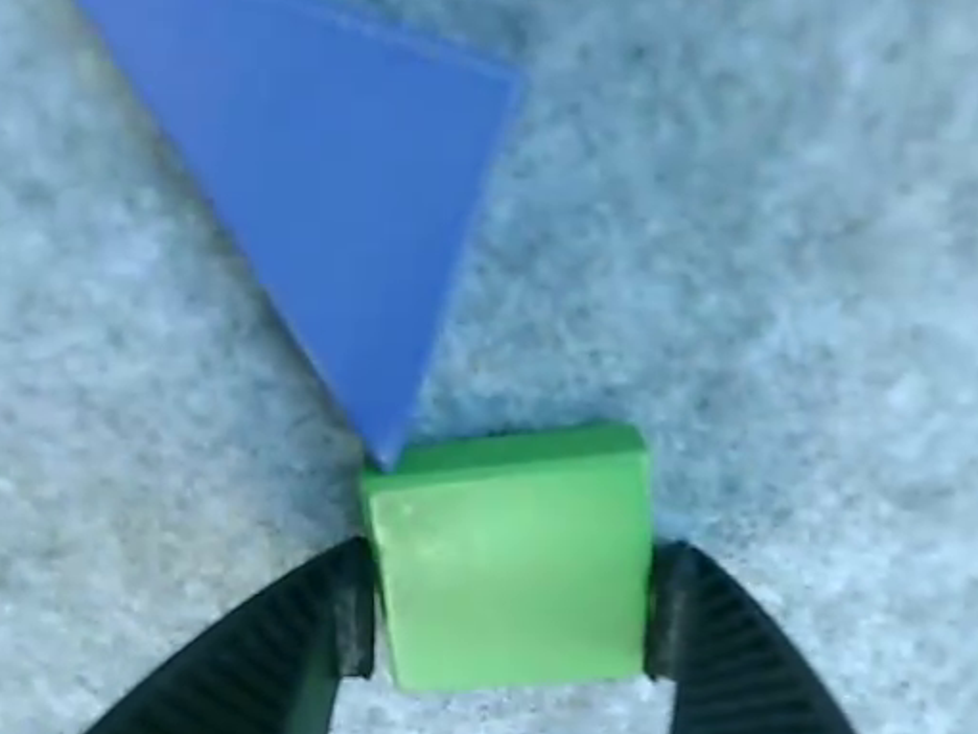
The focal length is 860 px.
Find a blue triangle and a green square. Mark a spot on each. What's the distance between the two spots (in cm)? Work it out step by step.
Blue triangle: at (319, 160), depth ≈ 9.0 cm
Green square: at (509, 550), depth ≈ 10.6 cm
Offset in the image plane ≈ 4.8 cm
Depth offset = 10.6 − 9.0 = 1.6 cm
Distance = √(offset in the image plane² + depth offset²) = √(4.8² + 1.6²) = 5.1 cm
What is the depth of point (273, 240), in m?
0.094
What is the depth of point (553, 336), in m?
0.106
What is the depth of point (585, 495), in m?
0.102
